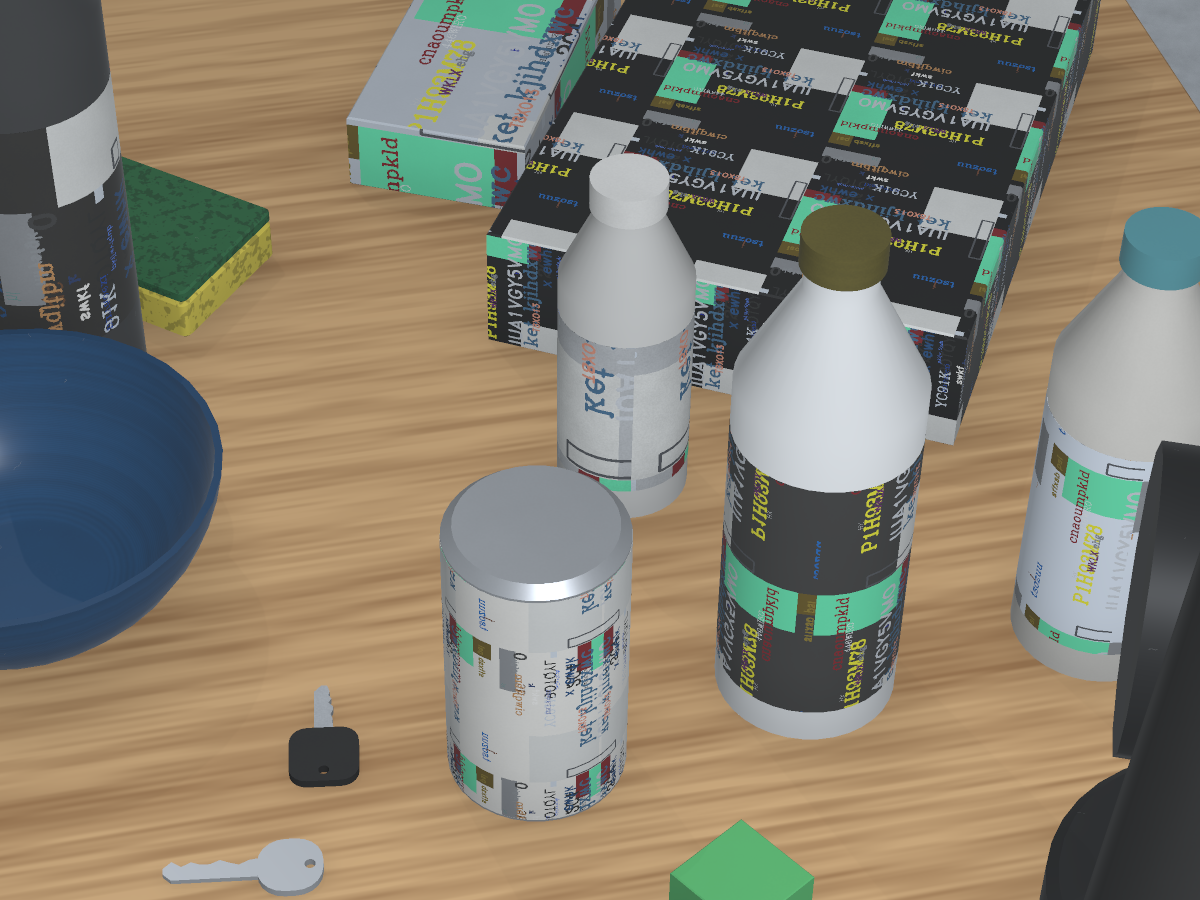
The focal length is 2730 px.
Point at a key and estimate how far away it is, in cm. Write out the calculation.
Location: (269, 869)
Edge pixels: (166, 867), (323, 867)
Size in the image = 323 - 166 = 157 px
Real size ~ 5.6 cm
Distance from the camera = focal length * real size / size in the image = 2730 * 5.6 / 157 = 97.4 cm
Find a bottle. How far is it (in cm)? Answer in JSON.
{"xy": [1108, 445], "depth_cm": 96.4}
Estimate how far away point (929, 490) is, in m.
1.12
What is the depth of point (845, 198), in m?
1.17
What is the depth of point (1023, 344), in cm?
118.9
